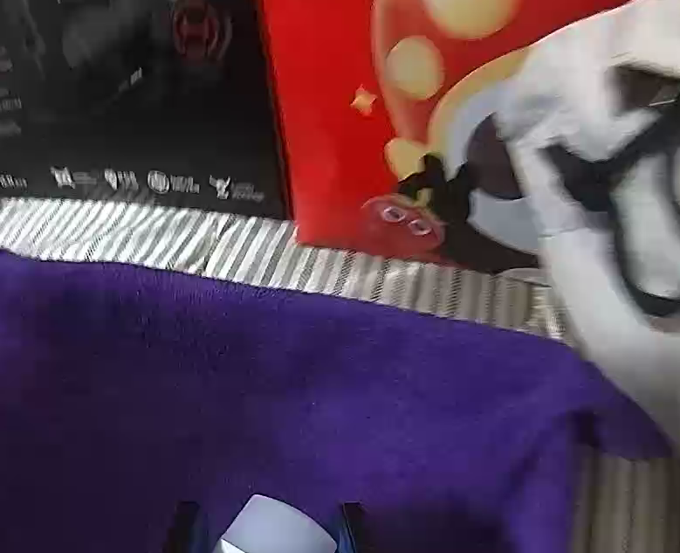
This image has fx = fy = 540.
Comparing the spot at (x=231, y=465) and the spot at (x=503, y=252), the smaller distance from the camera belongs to the spot at (x=231, y=465).
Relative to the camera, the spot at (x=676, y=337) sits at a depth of 9.5 centimetres.
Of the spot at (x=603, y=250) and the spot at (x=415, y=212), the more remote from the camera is the spot at (x=415, y=212).
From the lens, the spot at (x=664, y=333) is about 9.8 centimetres away.
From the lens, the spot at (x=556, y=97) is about 11.5 centimetres away.
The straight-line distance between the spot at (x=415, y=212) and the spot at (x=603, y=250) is 9.8 centimetres.
